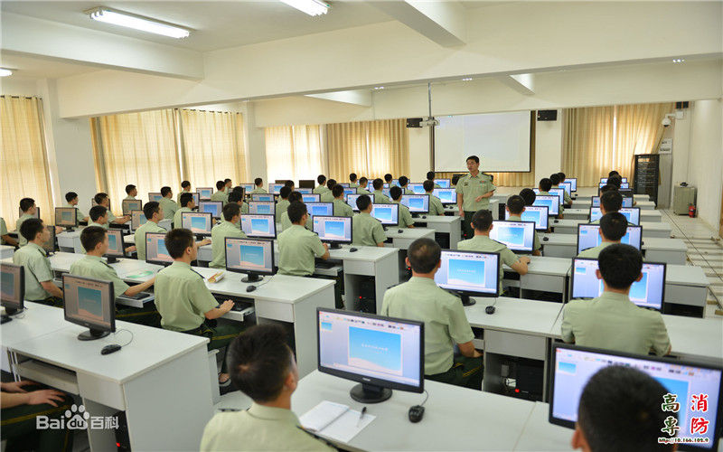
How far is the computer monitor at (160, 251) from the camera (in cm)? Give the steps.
Edge pixels: (165, 233), (165, 266)
Physical span ≈ 35.6 cm
Apparent span = 266 − 233 = 33 px
Focal length ≈ 460 px
Distance from the camera = focal length × physical span ÷ apparent span = 460 × 35.6 ÷ 33 = 496.2 cm
